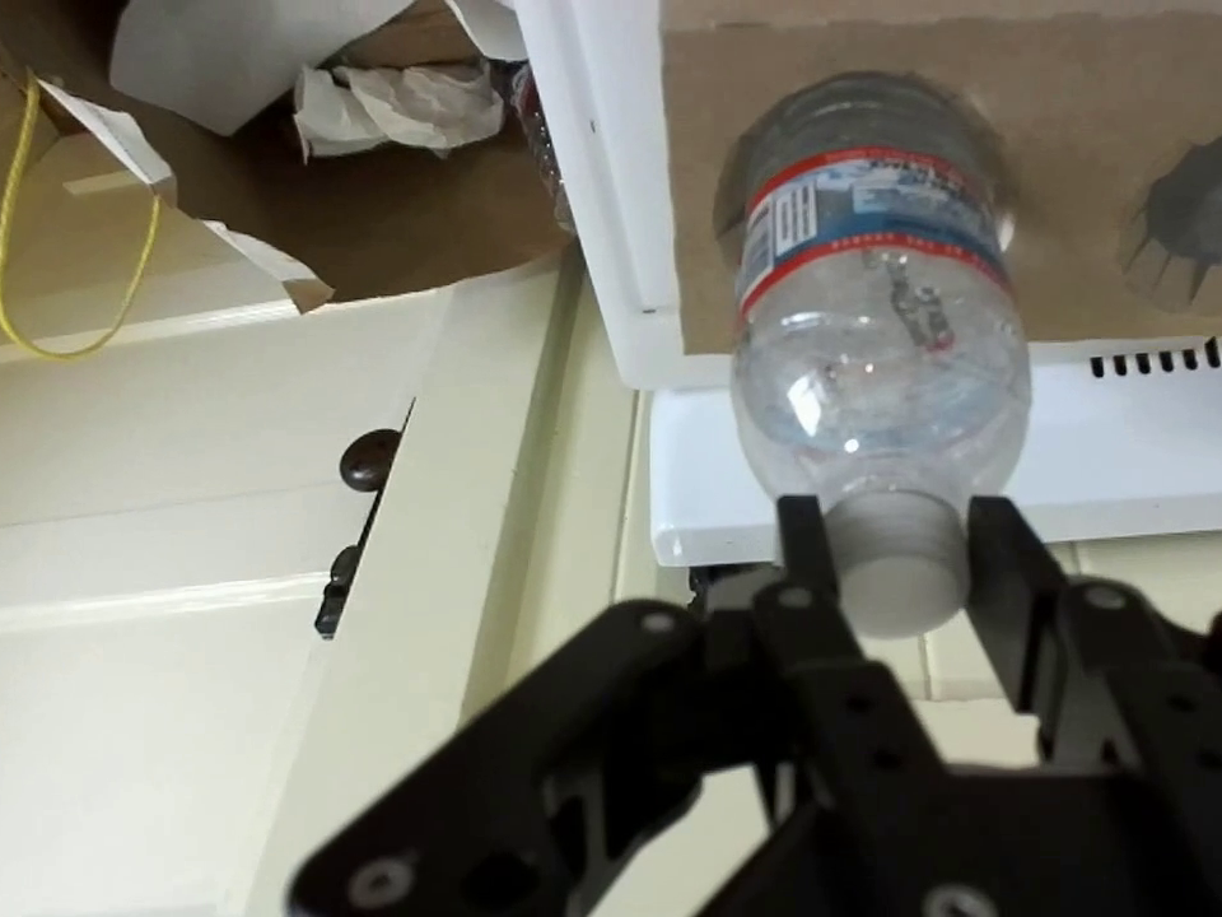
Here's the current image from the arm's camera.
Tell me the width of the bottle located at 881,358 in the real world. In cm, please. approximately 6.0 centimetres
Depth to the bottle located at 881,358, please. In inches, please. approximately 7.0 inches
